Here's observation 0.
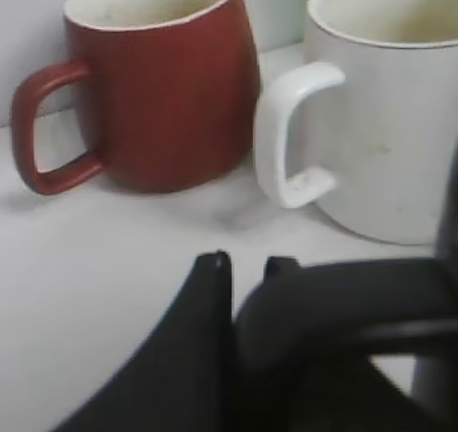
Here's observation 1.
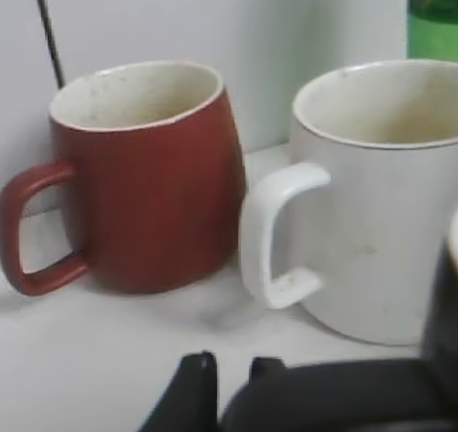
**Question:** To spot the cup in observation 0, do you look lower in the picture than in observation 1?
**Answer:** No.

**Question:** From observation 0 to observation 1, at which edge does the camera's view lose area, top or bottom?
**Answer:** Bottom.

